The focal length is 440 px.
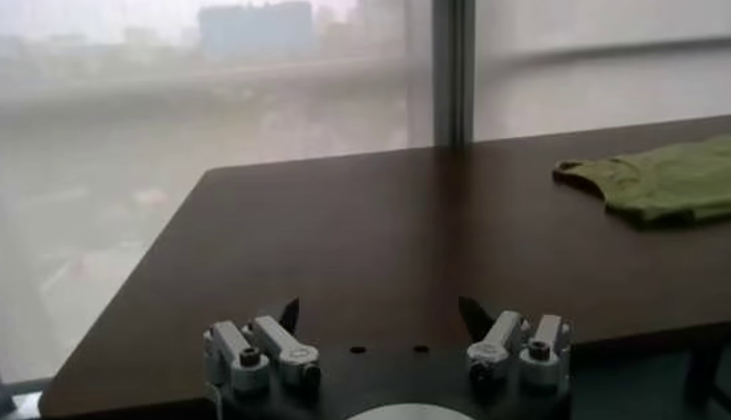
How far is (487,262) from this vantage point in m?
0.443

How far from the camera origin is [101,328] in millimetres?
385

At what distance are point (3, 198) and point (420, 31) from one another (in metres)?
0.961

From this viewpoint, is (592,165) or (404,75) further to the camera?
(404,75)

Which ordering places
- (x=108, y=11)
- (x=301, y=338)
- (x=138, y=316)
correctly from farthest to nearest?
(x=108, y=11), (x=138, y=316), (x=301, y=338)

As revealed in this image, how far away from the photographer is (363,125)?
100.4 cm

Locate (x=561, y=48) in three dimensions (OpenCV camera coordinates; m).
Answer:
(0.468, -0.385, 1.030)

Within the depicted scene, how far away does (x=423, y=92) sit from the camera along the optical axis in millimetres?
999

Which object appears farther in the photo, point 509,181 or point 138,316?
point 509,181

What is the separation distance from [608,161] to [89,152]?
0.981 m

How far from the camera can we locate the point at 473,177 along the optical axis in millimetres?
681

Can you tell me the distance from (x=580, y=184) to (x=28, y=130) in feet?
3.374

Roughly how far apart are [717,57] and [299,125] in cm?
106.4

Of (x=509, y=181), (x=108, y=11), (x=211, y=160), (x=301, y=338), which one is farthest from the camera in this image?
(x=211, y=160)

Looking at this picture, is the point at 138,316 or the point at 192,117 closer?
the point at 138,316

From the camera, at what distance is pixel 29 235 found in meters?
0.953

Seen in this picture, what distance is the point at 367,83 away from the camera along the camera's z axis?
38.10 inches

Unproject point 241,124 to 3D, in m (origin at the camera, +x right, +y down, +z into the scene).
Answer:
(-0.271, -0.187, 0.950)

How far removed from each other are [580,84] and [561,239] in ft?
2.477

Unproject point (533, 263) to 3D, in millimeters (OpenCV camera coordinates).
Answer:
(167, 53, 434)

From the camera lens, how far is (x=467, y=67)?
987 mm

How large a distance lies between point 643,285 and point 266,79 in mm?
785

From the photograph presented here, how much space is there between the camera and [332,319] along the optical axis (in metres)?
0.376
